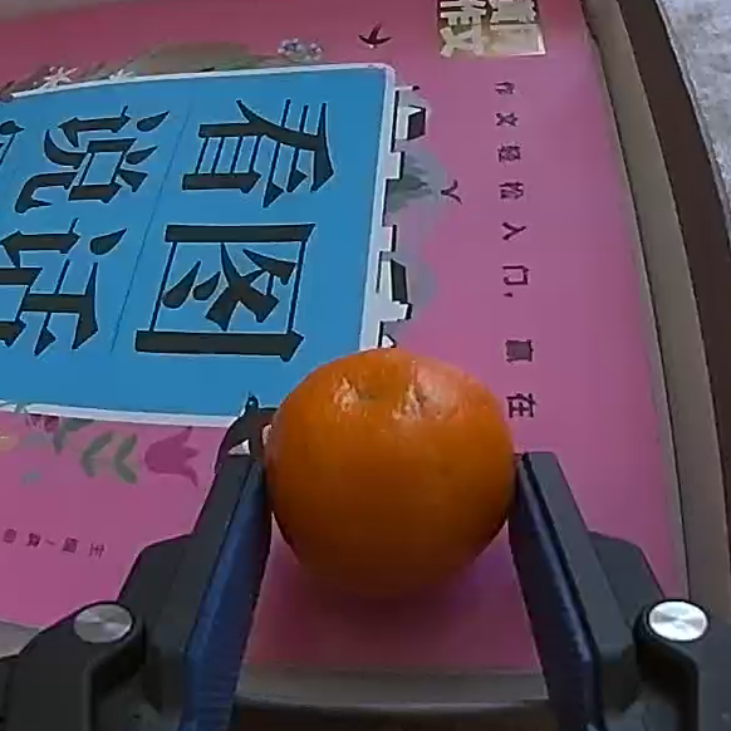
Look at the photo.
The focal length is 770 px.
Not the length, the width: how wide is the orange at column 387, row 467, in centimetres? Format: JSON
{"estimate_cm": 3.5}
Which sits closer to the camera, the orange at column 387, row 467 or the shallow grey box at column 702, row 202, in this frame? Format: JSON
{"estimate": "orange"}
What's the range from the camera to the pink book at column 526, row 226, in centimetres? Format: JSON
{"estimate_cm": 17.8}
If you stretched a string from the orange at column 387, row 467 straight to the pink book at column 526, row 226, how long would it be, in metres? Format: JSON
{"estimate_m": 0.091}
